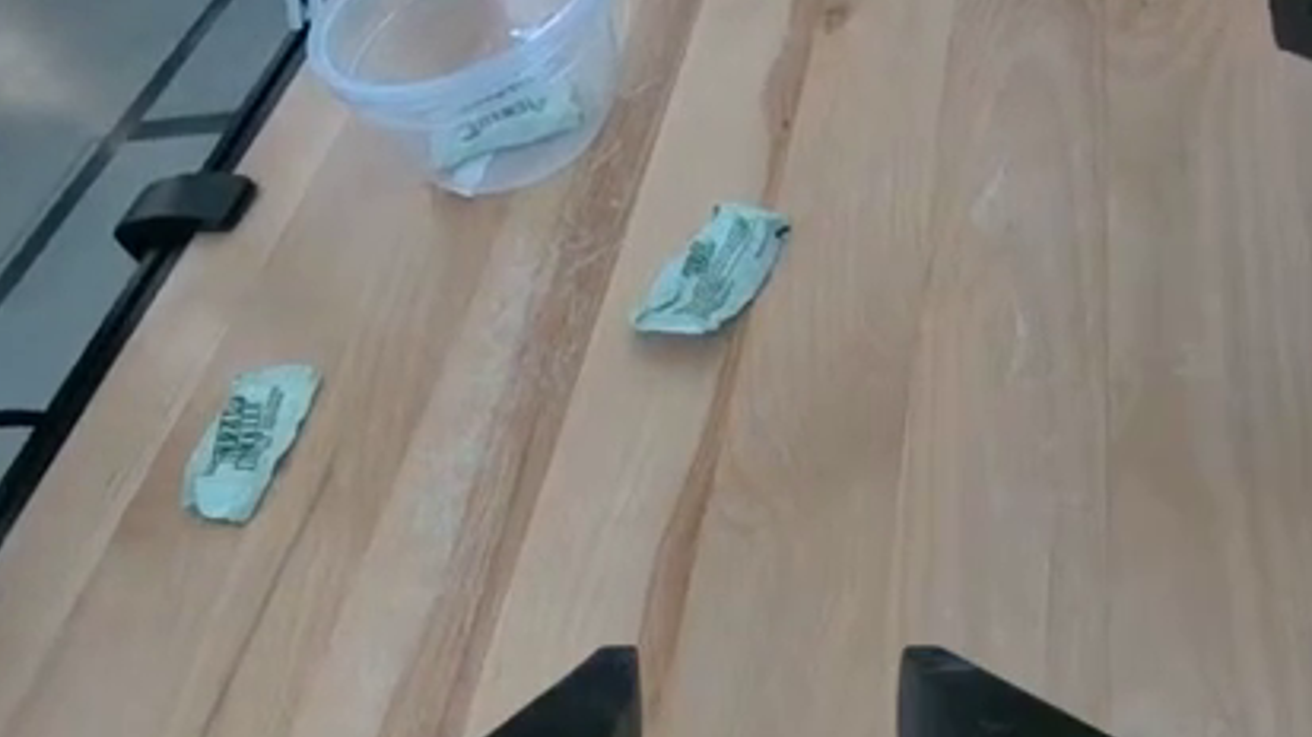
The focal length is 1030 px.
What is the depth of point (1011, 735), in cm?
8.2
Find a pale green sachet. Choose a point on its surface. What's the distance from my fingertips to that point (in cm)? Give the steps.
Where the fingertips would meet: pixel (768, 686), depth ≈ 10.9 cm
Pale green sachet: pixel (239, 452), depth ≈ 31.0 cm
Forward = object depth − fingertip depth = 31.0 − 10.9 = 20.1 cm
Right of the fingertips ≈ -14.0 cm
Down from the fingertips ≈ -3.6 cm
Total distance = √(forward² + right² + down²) = √(20.1² + (-14.0)² + (-3.6)²) = 24.8 cm
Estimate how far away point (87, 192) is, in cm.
219.8
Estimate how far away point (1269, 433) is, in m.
0.228
